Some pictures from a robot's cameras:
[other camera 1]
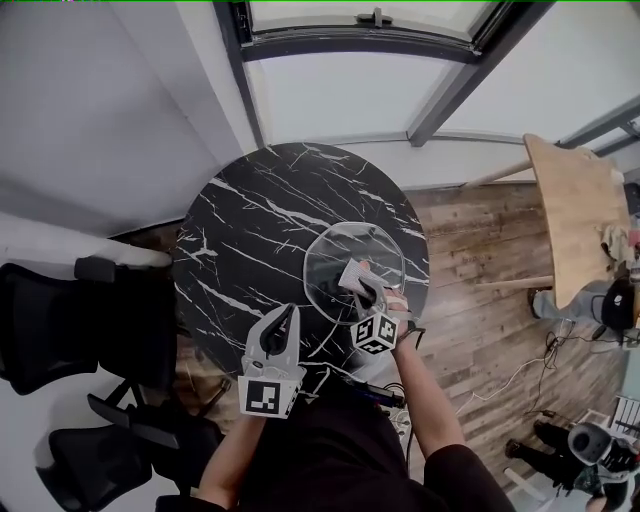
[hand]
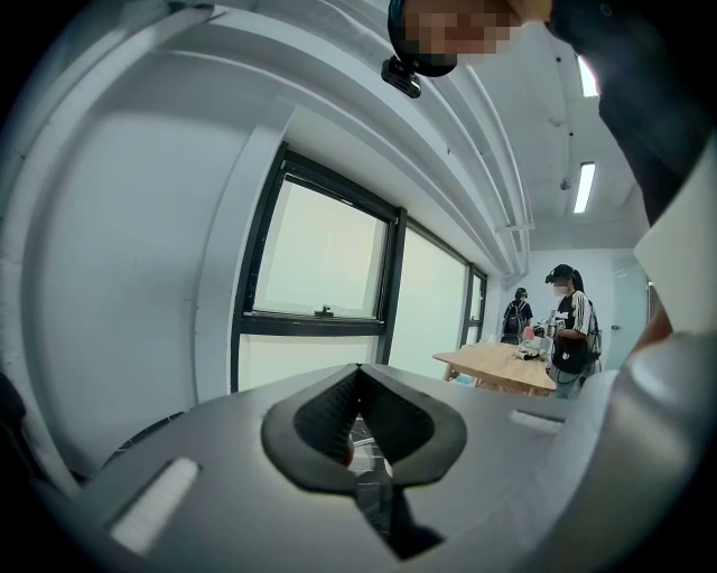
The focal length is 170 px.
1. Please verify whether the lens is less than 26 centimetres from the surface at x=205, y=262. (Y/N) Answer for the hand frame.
N
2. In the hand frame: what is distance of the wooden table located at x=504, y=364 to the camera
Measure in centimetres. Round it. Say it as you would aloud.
Eighty-nine centimetres
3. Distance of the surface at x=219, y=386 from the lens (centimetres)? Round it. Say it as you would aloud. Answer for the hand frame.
Thirty-six centimetres
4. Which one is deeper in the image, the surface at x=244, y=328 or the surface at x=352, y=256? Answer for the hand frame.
The surface at x=352, y=256
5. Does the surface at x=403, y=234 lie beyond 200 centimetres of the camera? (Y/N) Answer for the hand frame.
N
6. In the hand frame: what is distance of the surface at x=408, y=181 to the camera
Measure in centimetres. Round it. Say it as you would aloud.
Eighty-seven centimetres
